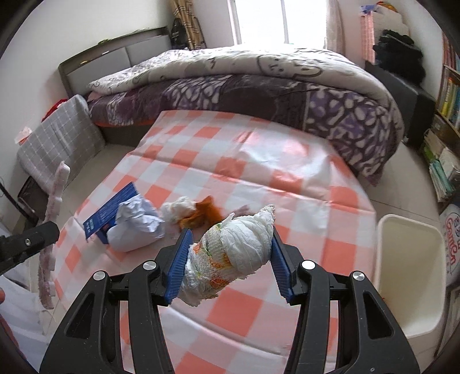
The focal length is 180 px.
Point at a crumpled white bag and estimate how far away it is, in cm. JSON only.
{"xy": [135, 227], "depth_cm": 22.2}
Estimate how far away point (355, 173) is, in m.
0.416
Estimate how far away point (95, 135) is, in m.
1.039
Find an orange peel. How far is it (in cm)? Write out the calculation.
Position in the image: (204, 214)
Opposite edges: (180, 228), (217, 207)
Apparent span = √((217 − 180)² + (228 − 207)²) = 43 px
True span ≈ 6.4 cm
Depth = focal length × true span / apparent span = 180 × 6.4 / 43 = 26.8 cm
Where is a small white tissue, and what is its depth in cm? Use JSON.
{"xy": [177, 209], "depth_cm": 26.8}
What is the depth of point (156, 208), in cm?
31.6
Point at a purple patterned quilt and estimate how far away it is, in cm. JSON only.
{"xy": [258, 83], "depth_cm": 46.0}
